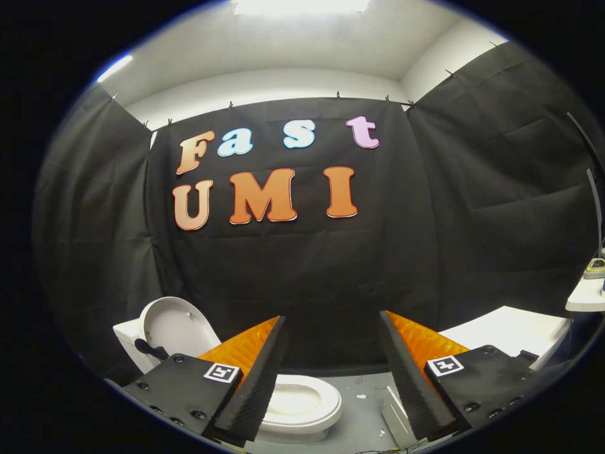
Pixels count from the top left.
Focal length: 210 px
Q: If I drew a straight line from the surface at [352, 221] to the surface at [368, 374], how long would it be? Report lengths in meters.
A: 1.225
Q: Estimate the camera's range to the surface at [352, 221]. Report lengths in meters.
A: 1.166
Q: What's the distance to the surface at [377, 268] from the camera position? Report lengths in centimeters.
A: 112.0
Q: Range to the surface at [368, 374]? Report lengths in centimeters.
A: 102.1
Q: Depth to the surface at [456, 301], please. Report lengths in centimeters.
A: 92.7
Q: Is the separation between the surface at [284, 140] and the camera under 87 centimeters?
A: no
